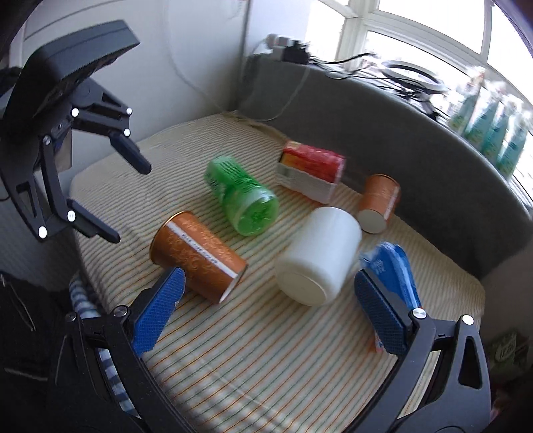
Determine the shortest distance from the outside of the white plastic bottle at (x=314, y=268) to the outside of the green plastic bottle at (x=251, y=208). 4.1cm
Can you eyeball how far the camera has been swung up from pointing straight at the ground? 43 degrees
